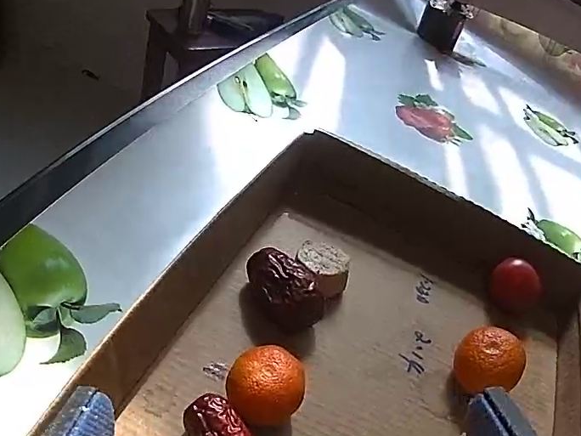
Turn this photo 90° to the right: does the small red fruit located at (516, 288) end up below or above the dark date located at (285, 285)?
below
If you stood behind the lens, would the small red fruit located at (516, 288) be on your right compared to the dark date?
yes
